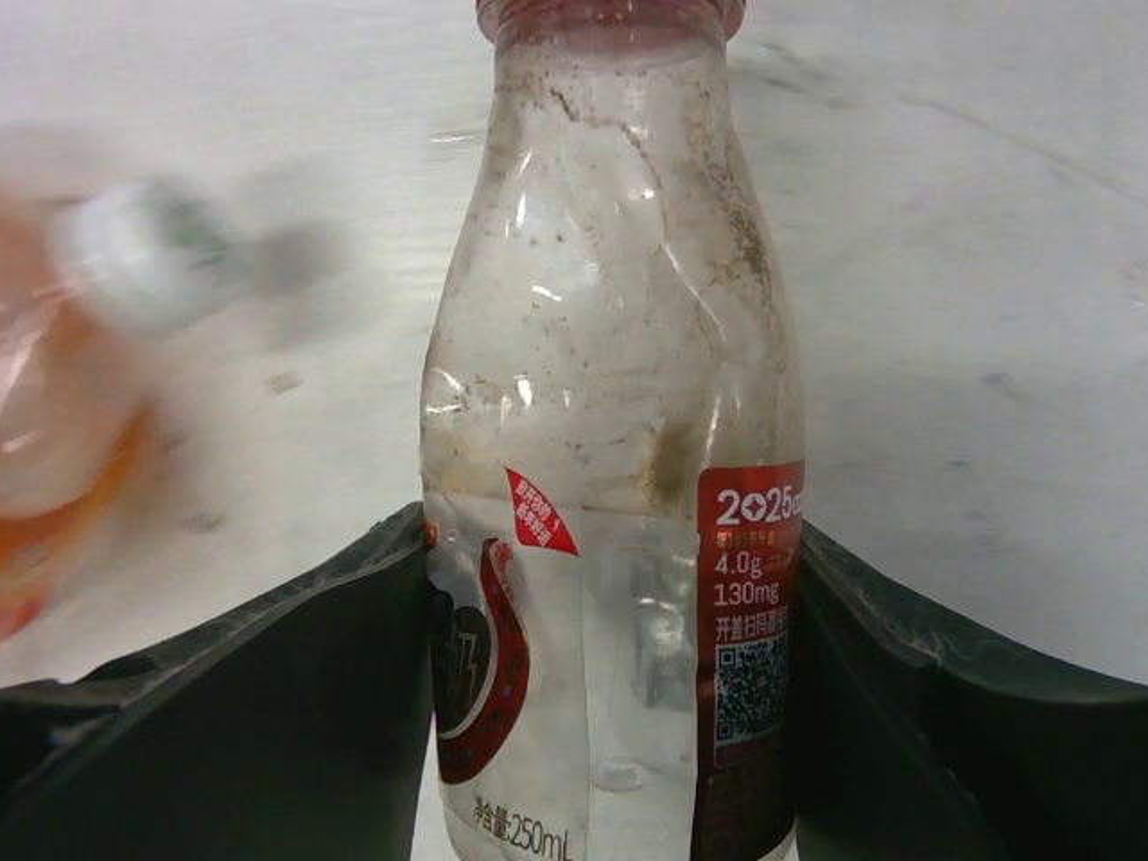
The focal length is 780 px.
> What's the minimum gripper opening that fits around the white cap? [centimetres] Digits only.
3.1
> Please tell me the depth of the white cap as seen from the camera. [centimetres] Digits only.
15.0
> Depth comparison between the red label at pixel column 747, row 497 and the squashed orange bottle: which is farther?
squashed orange bottle
